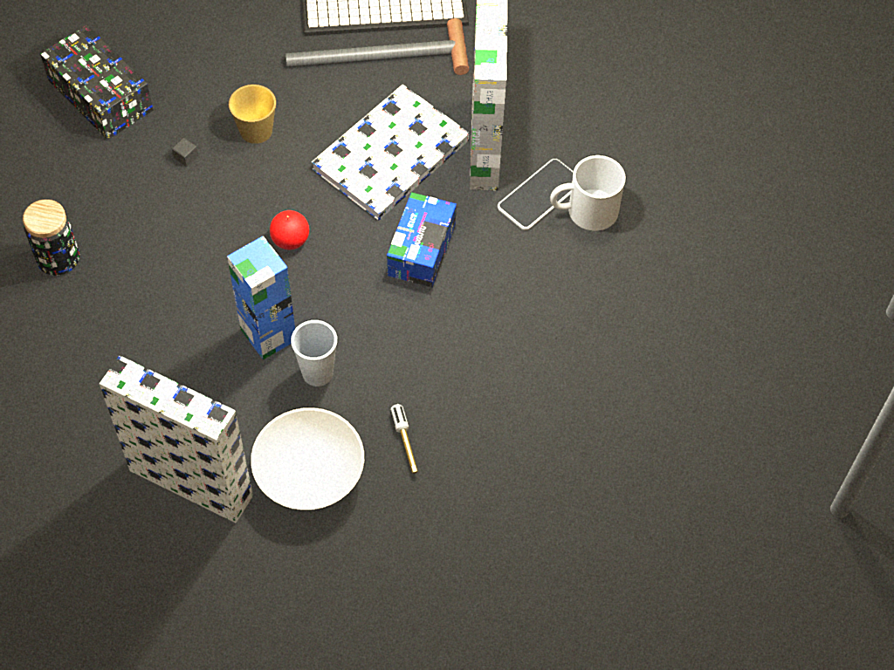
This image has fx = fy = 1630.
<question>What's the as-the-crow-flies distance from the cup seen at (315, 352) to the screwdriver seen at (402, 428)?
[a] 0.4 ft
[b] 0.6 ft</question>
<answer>[b]</answer>
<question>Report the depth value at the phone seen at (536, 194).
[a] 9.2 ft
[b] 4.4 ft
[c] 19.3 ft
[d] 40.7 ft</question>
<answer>[a]</answer>
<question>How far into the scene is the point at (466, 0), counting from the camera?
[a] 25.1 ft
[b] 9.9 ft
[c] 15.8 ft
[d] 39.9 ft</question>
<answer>[b]</answer>
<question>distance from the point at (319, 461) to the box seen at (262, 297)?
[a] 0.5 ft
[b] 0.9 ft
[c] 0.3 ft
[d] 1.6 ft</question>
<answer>[b]</answer>
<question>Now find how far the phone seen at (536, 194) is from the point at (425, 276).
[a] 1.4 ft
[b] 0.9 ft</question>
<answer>[b]</answer>
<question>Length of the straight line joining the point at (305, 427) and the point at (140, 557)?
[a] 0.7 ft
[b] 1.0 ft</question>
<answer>[b]</answer>
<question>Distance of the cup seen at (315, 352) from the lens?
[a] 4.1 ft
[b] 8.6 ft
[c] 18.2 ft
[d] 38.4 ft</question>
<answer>[b]</answer>
